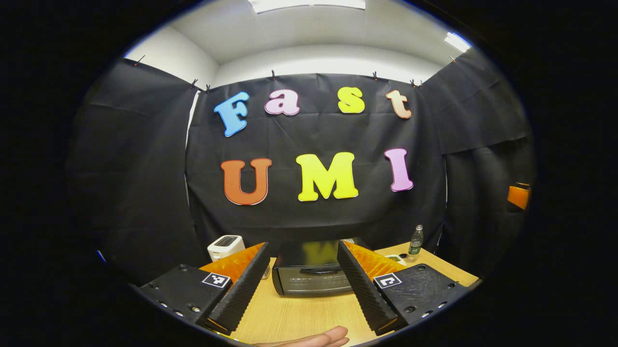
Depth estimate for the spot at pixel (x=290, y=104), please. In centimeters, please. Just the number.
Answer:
81.2
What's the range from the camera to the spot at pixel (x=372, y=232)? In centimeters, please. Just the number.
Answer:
76.4
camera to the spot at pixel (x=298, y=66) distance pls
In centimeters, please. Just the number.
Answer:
85.5
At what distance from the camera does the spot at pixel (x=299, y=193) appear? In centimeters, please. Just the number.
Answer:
78.6
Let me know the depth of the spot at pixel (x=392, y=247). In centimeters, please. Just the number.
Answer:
64.2
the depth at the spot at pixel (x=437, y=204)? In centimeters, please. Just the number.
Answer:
69.5
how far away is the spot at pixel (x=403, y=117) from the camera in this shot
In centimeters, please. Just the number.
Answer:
81.2
